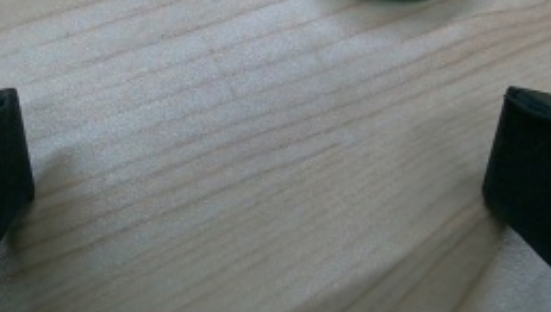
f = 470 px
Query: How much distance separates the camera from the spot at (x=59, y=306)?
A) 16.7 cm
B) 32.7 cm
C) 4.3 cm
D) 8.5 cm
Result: D
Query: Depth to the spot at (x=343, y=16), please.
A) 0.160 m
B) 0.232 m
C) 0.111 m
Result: C
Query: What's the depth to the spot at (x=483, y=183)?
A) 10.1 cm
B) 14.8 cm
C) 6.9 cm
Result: A
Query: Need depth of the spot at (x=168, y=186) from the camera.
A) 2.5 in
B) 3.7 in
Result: B
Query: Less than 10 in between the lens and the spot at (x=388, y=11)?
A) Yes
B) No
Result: A
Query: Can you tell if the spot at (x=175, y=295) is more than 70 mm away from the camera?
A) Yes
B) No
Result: A
